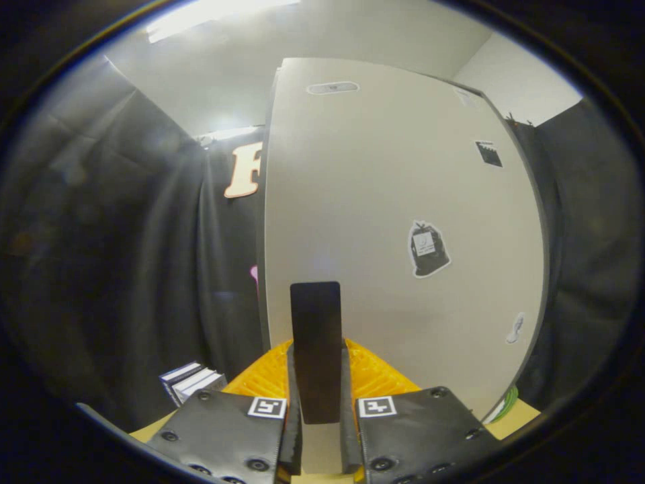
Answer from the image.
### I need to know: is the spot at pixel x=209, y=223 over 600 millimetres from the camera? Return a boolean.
True

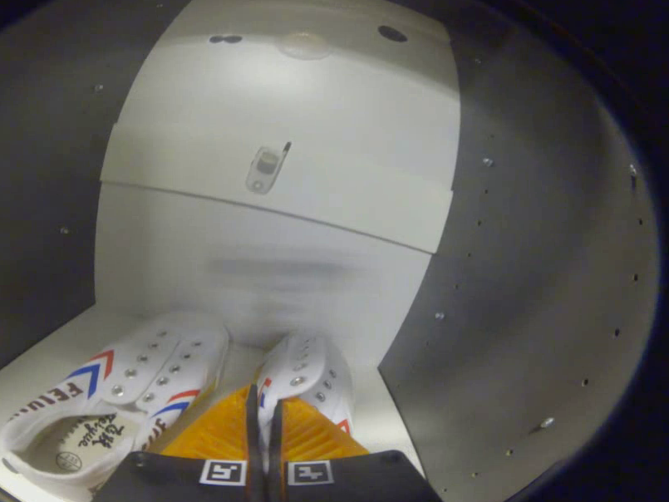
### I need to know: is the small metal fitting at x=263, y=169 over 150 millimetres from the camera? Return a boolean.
True

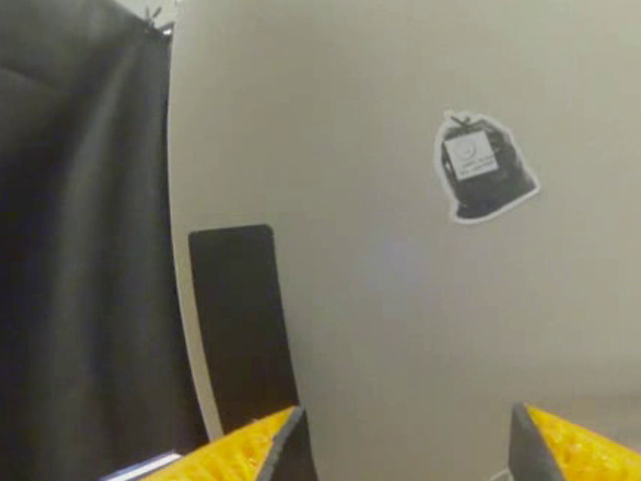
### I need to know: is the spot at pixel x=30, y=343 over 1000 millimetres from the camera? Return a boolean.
False

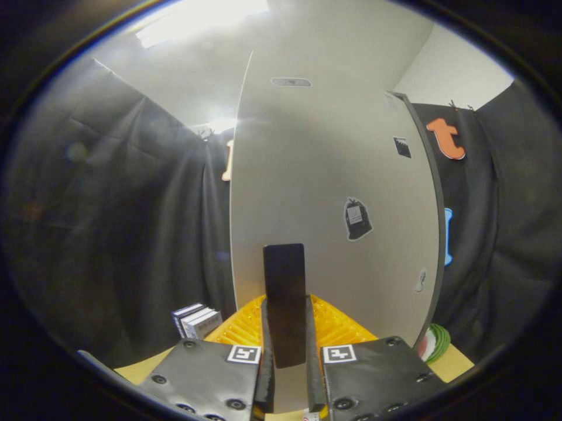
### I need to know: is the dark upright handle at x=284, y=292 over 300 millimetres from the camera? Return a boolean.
False

